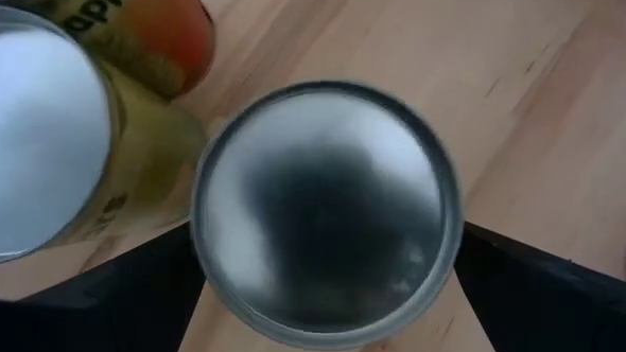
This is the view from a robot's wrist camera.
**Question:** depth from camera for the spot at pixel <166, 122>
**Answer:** 13 centimetres

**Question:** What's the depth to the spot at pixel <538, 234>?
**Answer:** 18 centimetres

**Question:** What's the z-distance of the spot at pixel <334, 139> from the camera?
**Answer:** 9 centimetres

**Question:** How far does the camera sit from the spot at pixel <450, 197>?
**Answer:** 8 centimetres

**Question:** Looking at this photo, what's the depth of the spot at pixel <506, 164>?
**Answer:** 19 centimetres

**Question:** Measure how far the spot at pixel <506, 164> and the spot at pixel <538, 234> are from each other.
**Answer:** 4 centimetres

